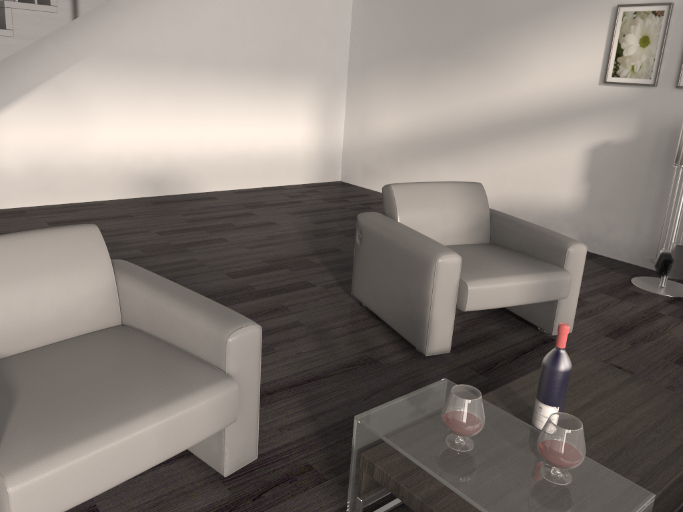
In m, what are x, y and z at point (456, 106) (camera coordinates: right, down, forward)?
(1.12, -1.24, 5.76)

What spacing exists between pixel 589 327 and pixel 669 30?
2.37 meters

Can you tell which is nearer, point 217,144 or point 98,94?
point 98,94

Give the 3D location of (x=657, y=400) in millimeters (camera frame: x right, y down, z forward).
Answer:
(1125, 596, 2106)

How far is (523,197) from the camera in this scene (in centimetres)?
531

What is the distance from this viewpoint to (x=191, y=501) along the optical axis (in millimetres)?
1818

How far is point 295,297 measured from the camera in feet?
11.4

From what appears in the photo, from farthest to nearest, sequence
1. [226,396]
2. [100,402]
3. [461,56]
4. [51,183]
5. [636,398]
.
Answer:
[461,56], [51,183], [636,398], [226,396], [100,402]

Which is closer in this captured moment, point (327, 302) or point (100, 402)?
point (100, 402)

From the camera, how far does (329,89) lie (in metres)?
6.81

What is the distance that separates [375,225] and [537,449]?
5.69 feet

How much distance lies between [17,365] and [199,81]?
4.45 metres

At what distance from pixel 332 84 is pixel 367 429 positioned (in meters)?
5.58

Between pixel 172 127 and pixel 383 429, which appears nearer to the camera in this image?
pixel 383 429

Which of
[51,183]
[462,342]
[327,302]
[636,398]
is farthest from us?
[51,183]

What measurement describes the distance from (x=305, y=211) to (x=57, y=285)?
3.69m

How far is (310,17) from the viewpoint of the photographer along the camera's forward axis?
21.0 ft

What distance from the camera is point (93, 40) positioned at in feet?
16.6

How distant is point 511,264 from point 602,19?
2.68 meters

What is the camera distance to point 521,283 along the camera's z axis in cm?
282

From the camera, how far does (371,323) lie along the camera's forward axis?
3.19 metres

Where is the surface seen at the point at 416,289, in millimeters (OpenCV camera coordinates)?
(356, 265, 2807)

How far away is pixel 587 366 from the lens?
232 centimetres
